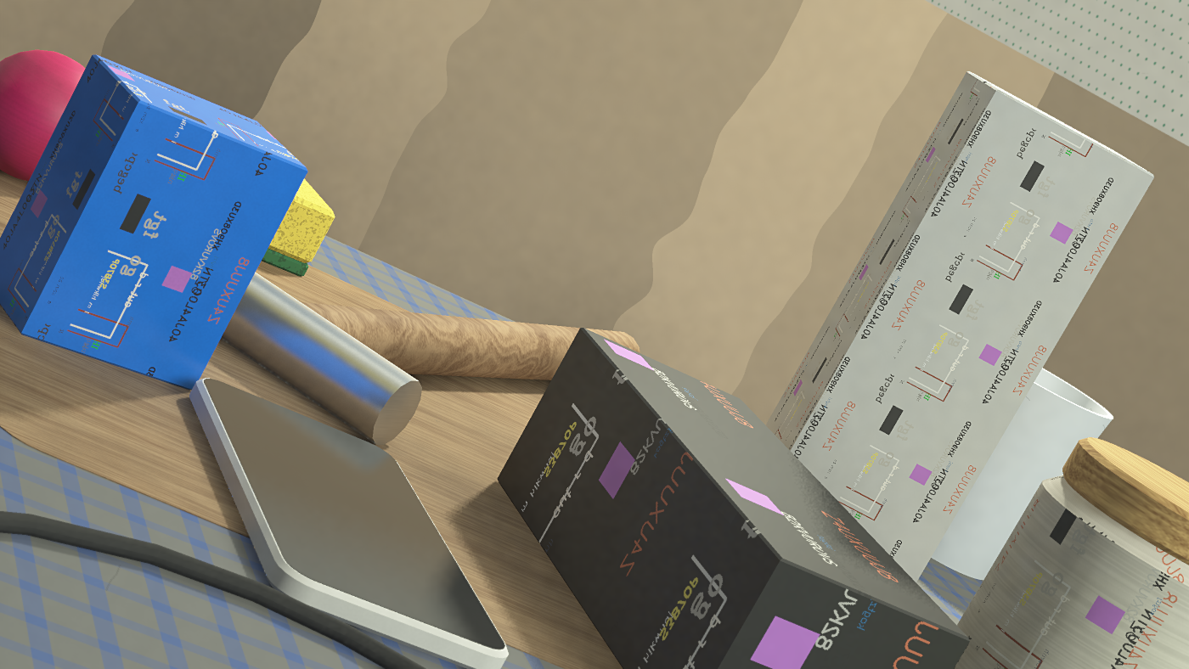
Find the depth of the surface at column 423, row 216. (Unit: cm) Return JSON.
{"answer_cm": 146.5}
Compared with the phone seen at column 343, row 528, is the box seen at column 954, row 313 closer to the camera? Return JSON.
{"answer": false}
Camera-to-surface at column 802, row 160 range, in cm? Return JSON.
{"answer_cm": 151.9}
